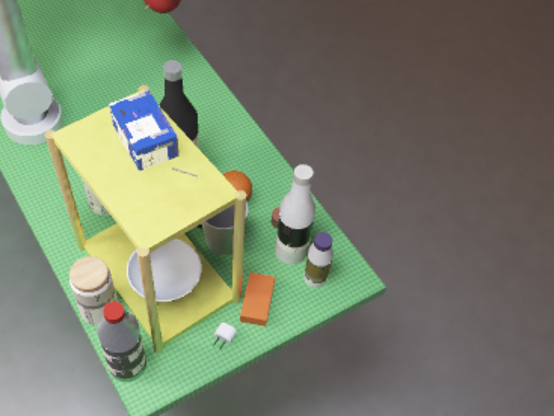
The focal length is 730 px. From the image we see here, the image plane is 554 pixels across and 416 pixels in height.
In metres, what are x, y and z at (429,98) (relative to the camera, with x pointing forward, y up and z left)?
(2.694, 0.395, -0.552)

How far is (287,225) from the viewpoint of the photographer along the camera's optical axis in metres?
1.236

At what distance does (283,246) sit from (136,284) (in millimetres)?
265

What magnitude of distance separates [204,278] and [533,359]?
1230mm

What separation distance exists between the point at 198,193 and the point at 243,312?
294 mm

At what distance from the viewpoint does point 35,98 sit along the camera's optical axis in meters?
1.374

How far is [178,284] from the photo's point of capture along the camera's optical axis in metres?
1.268

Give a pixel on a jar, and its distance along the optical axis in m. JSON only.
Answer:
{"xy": [92, 288], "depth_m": 1.127}

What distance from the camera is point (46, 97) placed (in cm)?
138.3

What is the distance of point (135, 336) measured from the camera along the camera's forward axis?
1.075 m

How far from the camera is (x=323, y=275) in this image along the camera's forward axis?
127.1cm

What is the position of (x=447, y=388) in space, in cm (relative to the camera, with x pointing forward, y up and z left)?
(203.0, -50.4, -47.6)

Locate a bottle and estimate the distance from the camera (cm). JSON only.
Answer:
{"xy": [296, 219], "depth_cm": 121.5}

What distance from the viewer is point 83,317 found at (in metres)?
1.212

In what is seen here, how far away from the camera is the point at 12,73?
1.326 metres

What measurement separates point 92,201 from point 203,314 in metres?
0.302

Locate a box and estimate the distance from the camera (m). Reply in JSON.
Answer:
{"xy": [257, 299], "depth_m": 1.253}
